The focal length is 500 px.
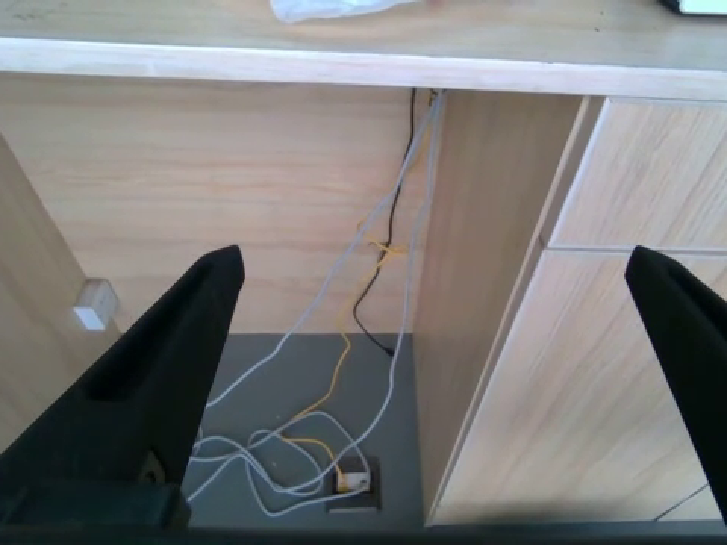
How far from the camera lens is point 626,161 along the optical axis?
326mm

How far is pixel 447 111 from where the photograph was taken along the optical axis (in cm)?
73.7

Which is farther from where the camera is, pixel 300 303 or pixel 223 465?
pixel 300 303

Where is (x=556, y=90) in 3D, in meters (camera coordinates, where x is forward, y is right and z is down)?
(0.290, 0.115, -0.108)

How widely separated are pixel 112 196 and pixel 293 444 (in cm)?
61.5

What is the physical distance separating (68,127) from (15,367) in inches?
17.33

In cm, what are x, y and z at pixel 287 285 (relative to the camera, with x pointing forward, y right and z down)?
(113.6, -17.1, 3.2)

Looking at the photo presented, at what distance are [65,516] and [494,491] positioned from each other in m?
0.811

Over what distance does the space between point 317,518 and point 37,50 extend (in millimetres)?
944

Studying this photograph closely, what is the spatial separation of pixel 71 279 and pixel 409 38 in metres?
1.023

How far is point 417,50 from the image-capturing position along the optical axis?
0.913 feet

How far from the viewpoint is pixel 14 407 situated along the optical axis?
0.942 metres

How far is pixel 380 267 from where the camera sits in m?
1.070

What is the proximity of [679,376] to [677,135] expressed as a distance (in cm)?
27.5

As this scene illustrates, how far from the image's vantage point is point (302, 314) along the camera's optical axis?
3.956 feet

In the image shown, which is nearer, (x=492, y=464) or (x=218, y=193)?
(x=492, y=464)

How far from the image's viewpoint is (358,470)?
1046 millimetres

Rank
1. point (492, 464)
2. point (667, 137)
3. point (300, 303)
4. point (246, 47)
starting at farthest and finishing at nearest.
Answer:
point (300, 303) → point (492, 464) → point (667, 137) → point (246, 47)

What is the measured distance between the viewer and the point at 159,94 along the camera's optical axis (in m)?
0.812

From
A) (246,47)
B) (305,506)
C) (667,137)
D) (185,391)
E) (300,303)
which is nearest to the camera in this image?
(185,391)

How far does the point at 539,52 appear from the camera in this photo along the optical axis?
27.7cm

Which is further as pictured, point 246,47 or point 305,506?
point 305,506

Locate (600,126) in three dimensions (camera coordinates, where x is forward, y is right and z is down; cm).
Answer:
(30.5, 14.9, -9.2)
